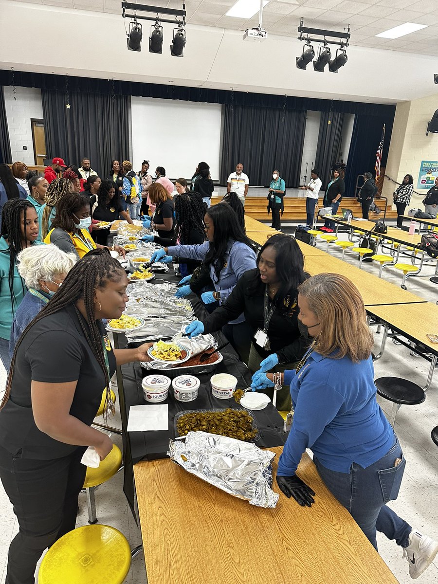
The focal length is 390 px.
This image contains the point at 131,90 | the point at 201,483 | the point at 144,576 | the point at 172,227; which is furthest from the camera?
the point at 131,90

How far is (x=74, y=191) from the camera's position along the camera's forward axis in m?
2.96

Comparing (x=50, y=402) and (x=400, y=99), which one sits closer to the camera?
(x=50, y=402)

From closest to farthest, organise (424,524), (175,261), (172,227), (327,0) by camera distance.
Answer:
(424,524), (175,261), (172,227), (327,0)

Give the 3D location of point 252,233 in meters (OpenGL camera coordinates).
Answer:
(0.52, 0.92, -6.08)

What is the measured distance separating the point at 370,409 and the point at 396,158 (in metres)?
12.3

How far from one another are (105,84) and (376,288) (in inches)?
350

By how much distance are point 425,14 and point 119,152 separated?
7678mm

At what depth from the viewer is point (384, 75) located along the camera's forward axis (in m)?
9.23

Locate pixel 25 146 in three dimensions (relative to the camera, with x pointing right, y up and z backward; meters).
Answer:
(-5.17, 3.87, -10.29)

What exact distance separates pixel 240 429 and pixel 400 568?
3.78 feet

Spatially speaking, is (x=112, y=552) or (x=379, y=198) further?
(x=379, y=198)

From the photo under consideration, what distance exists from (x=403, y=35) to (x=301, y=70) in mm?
2275

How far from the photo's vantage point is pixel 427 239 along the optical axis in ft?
18.5

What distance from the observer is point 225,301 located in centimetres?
244

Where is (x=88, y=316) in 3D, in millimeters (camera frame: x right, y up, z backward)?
(-423, -80, -1255)

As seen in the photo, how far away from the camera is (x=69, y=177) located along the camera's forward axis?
483cm

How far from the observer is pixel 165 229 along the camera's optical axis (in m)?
4.54

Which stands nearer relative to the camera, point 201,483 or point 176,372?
point 201,483

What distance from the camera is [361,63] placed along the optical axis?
8680 mm

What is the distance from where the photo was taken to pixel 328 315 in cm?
126

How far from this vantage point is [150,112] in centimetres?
1081

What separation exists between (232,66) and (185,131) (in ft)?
9.92
